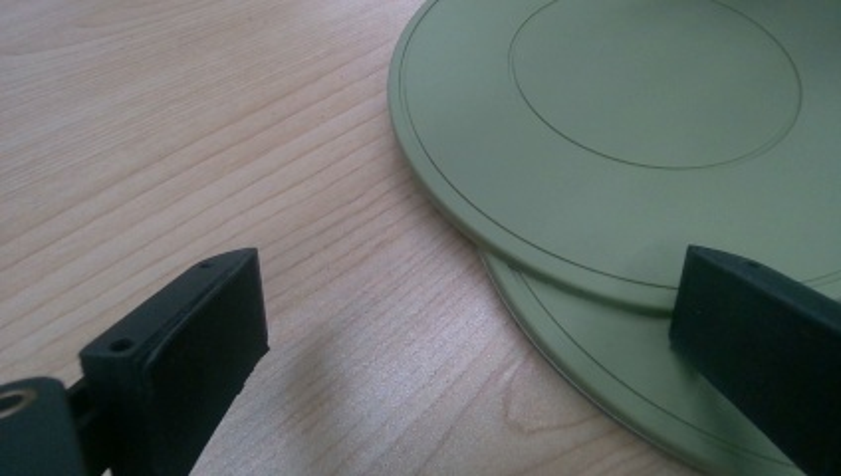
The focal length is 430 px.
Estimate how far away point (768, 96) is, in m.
0.125
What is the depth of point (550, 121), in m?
0.125
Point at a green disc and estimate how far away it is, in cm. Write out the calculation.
Pixel: (603, 342)
Opposite edges: (605, 407), (668, 333)
Span in pixels = sqrt((668 - 605)^2 + (407 - 333)^2) = 97 px
Physical span: about 2.3 cm
Distance from the camera = focal length * physical span / span in pixels = 430 * 2.3 / 97 = 10.2 cm
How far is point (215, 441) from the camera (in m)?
0.104
